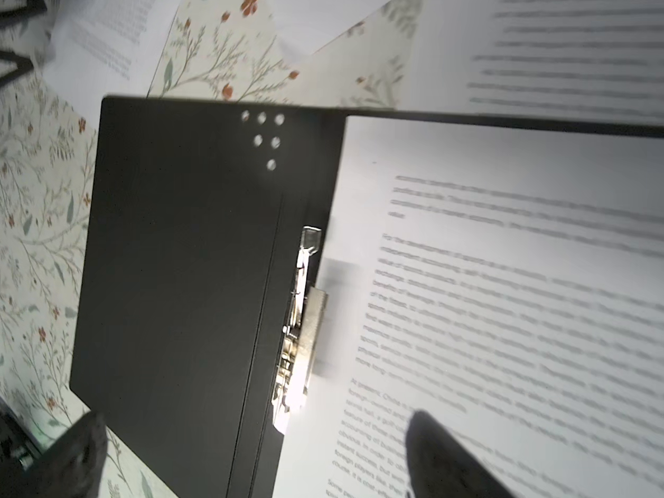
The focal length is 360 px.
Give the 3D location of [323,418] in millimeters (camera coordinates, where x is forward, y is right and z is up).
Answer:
(234, -8, -100)

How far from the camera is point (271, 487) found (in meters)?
0.252

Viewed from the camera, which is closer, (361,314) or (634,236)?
(634,236)

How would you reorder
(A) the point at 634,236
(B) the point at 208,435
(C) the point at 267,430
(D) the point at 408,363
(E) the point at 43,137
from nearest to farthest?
(A) the point at 634,236, (D) the point at 408,363, (C) the point at 267,430, (B) the point at 208,435, (E) the point at 43,137

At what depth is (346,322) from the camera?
0.226 meters

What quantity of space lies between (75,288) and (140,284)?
118 mm

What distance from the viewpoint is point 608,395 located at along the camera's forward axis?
183 millimetres

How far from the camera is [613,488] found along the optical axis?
18.4 cm

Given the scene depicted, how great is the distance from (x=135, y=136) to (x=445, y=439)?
1.078ft

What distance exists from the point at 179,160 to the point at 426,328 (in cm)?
22.0

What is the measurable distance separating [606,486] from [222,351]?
21.6cm

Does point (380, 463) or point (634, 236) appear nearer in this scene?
point (634, 236)

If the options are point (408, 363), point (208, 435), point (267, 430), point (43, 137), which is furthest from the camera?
point (43, 137)

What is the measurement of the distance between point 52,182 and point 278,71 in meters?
0.327

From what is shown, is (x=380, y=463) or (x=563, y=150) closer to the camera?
(x=563, y=150)

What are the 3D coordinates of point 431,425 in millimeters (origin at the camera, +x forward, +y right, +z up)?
(95, 22, -40)

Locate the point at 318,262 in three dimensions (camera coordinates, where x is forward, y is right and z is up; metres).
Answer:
(0.231, -0.011, -0.007)

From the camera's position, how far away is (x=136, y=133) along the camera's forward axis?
300mm

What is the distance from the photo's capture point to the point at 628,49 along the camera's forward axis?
0.571 feet

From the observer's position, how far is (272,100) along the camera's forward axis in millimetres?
242

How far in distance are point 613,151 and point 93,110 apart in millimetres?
410

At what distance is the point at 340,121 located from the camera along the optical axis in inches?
8.76

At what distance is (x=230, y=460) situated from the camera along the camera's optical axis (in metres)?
0.266
